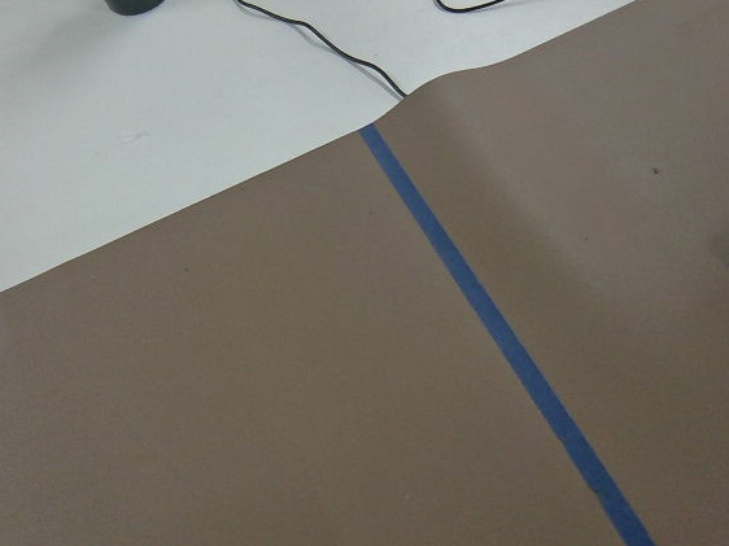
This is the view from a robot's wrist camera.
the spot at pixel <56, 333> camera range: 0.33 metres
estimated depth of the spot at pixel <536, 153>: 0.34 metres
depth to the spot at pixel <693, 308>: 0.28 metres
the spot at pixel <88, 366> depth estimate: 0.32 metres
